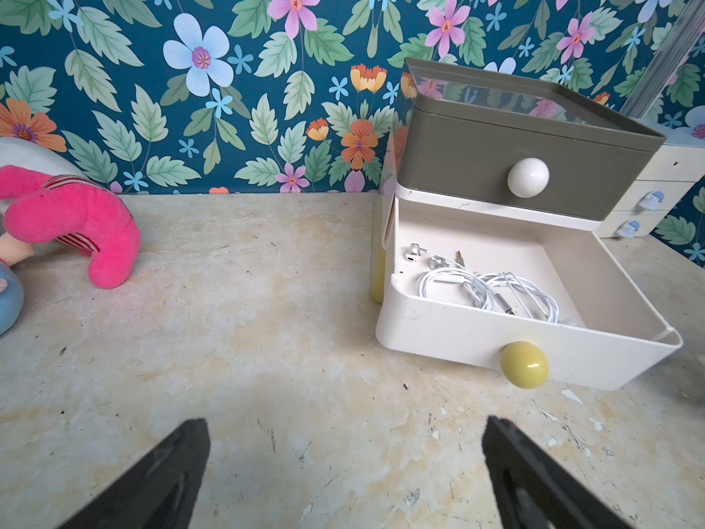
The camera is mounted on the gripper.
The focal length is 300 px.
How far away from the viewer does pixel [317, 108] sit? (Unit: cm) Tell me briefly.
From the lens, pixel [317, 108] is about 49.6 centimeters away.
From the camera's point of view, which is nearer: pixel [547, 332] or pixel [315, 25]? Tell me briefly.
Looking at pixel [547, 332] and pixel [315, 25], the camera sits closer to pixel [547, 332].
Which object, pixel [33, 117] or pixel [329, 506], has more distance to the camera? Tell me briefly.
Out of pixel [33, 117] and pixel [329, 506], the one further from the camera is pixel [33, 117].
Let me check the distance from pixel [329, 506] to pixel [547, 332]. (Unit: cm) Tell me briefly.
The segment joining pixel [329, 506] and pixel [547, 332] has a length of 19.2 centimeters.
